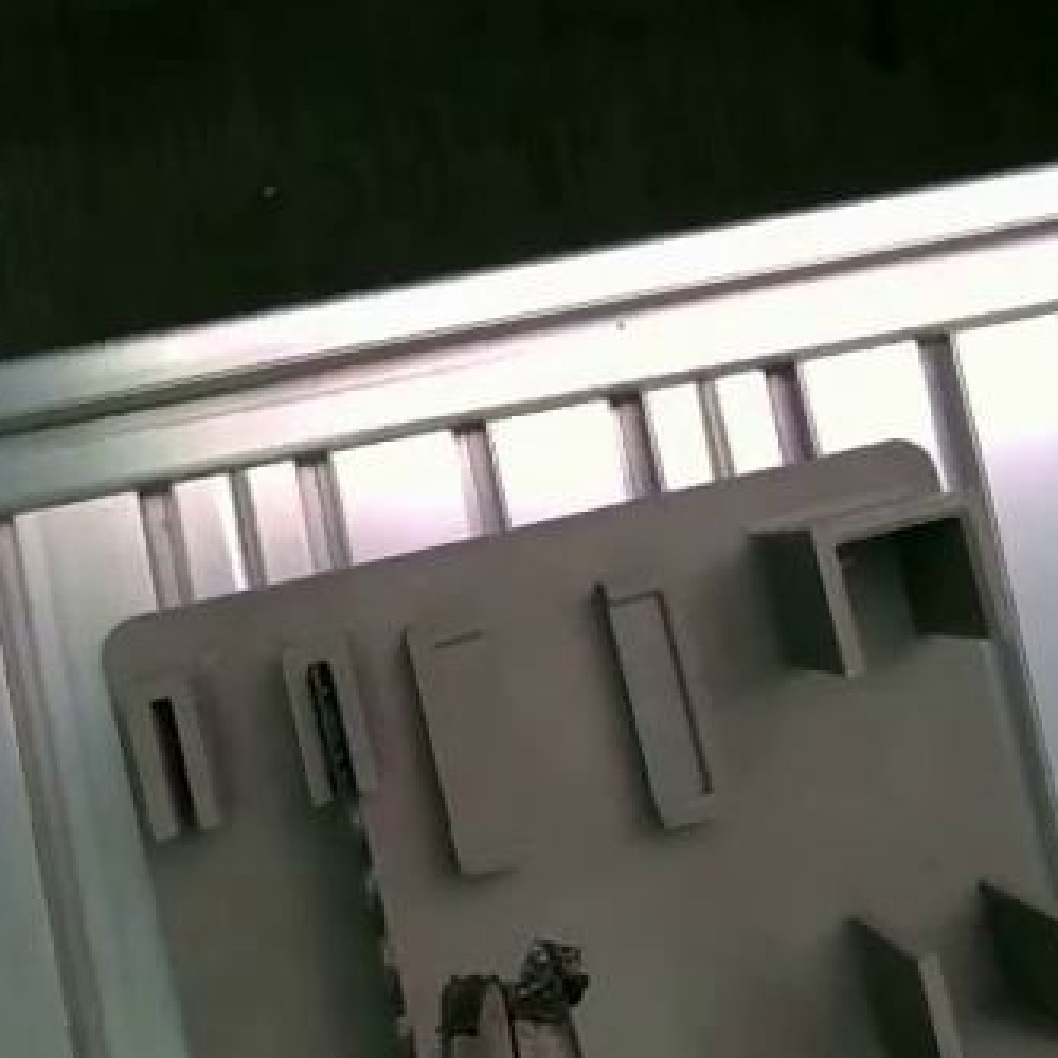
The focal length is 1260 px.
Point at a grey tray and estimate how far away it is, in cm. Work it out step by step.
Pixel: (681, 735)
Opposite edges: (189, 1021), (1034, 826)
Apparent size = √((1034 - 189)² + (1021 - 826)²) = 867 px
Actual size ≈ 20.8 cm
Distance = focal length × actual size / apparent size = 1260 × 20.8 / 867 = 30.2 cm
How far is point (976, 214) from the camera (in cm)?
31.6
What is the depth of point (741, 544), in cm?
30.5
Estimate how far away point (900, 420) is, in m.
0.314
